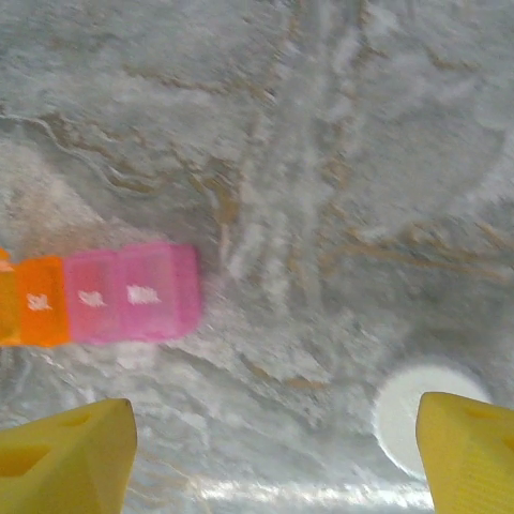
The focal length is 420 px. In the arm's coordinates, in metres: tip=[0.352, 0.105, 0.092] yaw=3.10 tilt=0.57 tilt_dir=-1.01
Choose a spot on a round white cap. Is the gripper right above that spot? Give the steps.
Round white cap: at (394, 417)
Going straight down, the gripper lands at: (343, 349)
Gap right in the picture ≈ 0.020 m
Gap up in the picture ≈ -0.020 m
Picture right, in the arm's axes = (cos(yaw), sin(yaw)) = (cos(3.10), sin(3.10)) = (-0.999, 0.042)
Picture up, in the arm's axes = (-sin(yaw), cos(yaw)) = (-0.042, -0.999)
Move = gap right * picture right + gap up * picture up = 0.020 * (-0.999, 0.042) + (-0.020) * (-0.042, -0.999) = (-0.019, 0.021) m
New position = tip + move = (0.352, 0.105) + (-0.019, 0.021) = (0.333, 0.126) m
Distance to move = sqrt((-0.019)^2 + 0.021^2) = 0.028 m
Lined up (within 0.02 m)? 0.028 >= 0.02, so no
